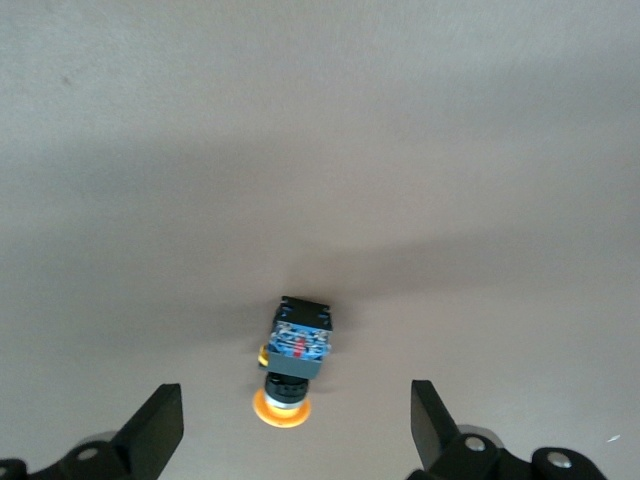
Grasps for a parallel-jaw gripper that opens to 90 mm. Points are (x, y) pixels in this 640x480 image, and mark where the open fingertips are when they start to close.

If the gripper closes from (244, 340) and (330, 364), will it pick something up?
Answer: Yes

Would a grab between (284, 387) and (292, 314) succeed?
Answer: No

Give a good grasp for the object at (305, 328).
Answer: [[246, 329], [343, 335]]

